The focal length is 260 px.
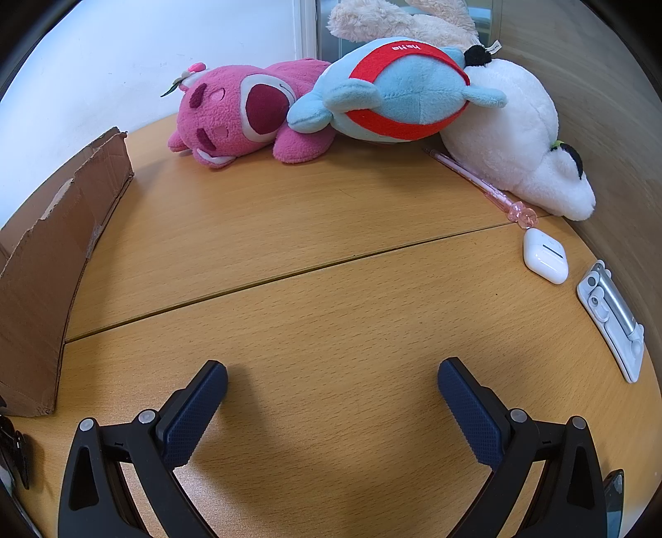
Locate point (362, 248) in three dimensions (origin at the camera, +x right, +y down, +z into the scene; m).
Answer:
(0.020, -0.025, 0.160)

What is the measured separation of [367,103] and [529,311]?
167 mm

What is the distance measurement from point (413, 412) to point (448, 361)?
0.028 m

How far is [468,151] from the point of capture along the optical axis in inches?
7.45

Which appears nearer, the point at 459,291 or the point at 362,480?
the point at 362,480

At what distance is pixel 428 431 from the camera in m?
0.096

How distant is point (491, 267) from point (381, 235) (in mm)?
81

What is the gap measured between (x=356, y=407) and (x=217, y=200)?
195mm

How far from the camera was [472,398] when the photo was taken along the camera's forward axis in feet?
0.245

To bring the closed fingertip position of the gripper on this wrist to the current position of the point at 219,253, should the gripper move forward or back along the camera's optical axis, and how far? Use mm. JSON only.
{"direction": "forward", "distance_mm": 31}

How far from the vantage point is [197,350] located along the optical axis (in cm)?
12.0

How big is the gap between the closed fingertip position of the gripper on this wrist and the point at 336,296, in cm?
3.3

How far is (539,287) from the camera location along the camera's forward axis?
0.139 meters

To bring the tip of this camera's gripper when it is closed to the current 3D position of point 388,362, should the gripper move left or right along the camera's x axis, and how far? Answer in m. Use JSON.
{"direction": "right", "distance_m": 0.026}

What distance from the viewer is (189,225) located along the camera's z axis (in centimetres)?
18.1

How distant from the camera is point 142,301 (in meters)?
0.138

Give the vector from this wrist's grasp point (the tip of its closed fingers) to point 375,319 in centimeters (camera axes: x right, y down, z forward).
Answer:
(2.2, -2.0, 0.1)

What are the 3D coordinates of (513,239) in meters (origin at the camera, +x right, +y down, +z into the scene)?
(0.149, -0.039, 0.167)

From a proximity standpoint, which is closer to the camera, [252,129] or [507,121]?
[507,121]

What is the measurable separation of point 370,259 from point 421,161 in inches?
6.32

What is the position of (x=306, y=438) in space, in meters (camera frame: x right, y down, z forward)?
(-0.011, 0.065, 0.096)

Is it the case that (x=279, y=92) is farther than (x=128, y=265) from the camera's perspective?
Yes

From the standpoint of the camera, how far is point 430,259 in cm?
15.4

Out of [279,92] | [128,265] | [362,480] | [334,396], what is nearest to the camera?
[362,480]

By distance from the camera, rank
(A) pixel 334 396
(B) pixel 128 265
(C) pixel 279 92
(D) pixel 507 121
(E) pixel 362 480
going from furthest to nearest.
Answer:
1. (C) pixel 279 92
2. (B) pixel 128 265
3. (D) pixel 507 121
4. (A) pixel 334 396
5. (E) pixel 362 480

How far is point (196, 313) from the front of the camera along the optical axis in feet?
0.437

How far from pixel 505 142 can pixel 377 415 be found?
221 millimetres
